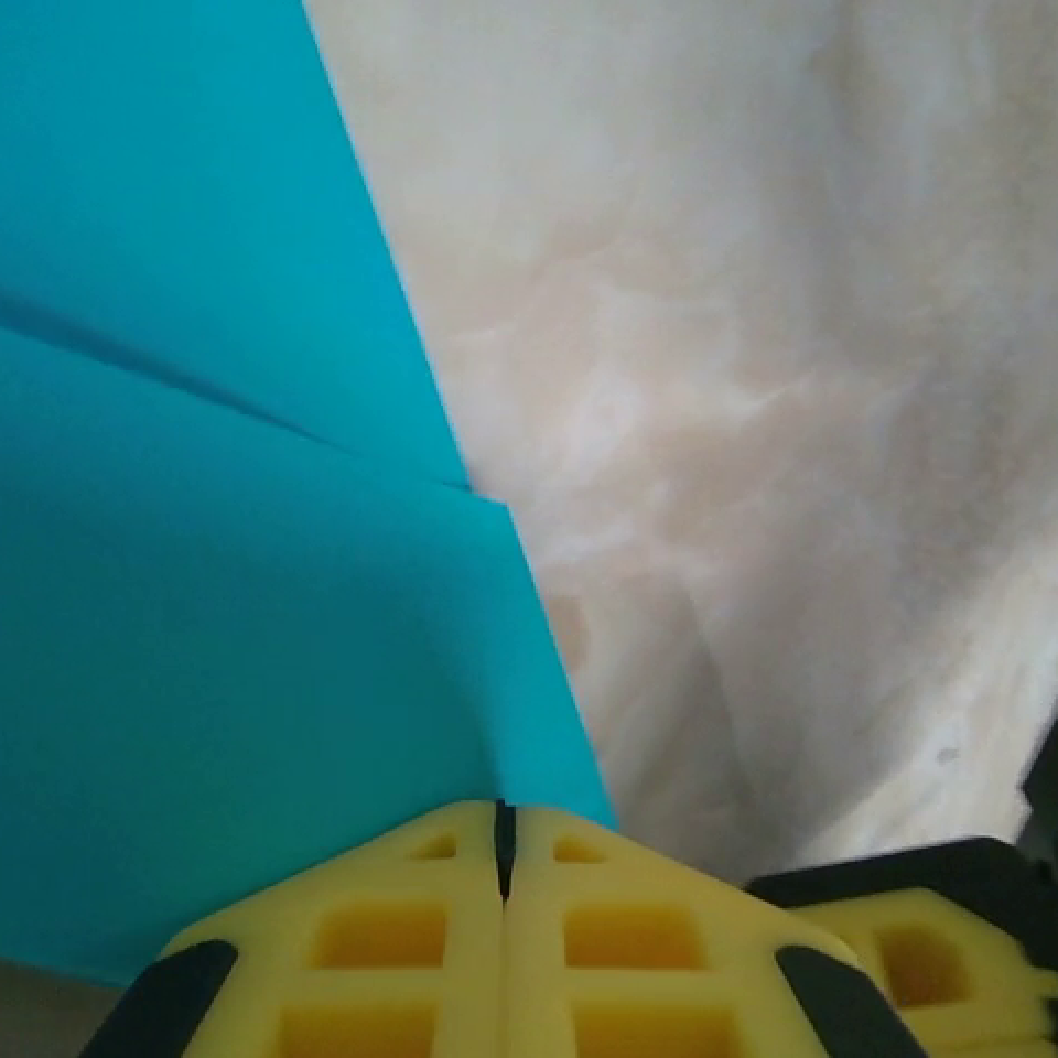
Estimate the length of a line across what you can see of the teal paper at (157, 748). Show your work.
True size ≈ 4.6 cm
Endpoints: (100, 980), (241, 416)
Size in the image = √((241 − 100)² + (980 − 416)²) = 581 px
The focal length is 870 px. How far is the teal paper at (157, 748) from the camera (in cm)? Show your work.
Depth = focal length × true size ÷ size in the image = 870 × 4.6 ÷ 581 = 6.9 cm
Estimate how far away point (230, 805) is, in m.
0.073
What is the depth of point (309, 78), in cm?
6.9
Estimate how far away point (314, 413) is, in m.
0.075
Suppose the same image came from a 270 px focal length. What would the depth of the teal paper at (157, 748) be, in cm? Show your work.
Depth = focal length × true size ÷ size in the image = 270 × 4.6 ÷ 581 = 2.1 cm
